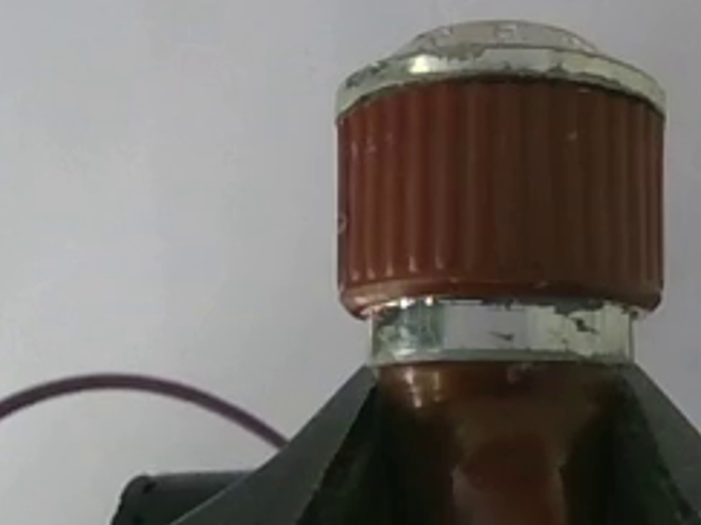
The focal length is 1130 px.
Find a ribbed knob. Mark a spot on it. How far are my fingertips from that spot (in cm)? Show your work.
Where the fingertips would meet: at (501, 388), depth ≈ 14.9 cm
Ribbed knob: at (500, 148), depth ≈ 11.3 cm
Forward = object depth − fingertip depth = 11.3 − 14.9 = -3.6 cm
Right of the fingertips ≈ 0.0 cm
Down from the fingertips ≈ -2.8 cm
Distance = √(forward² + right² + down²) = √((-3.6)² + 0.0² + (-2.8)²) = 4.6 cm
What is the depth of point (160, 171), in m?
0.793
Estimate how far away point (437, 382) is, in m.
0.114
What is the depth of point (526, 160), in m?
0.112
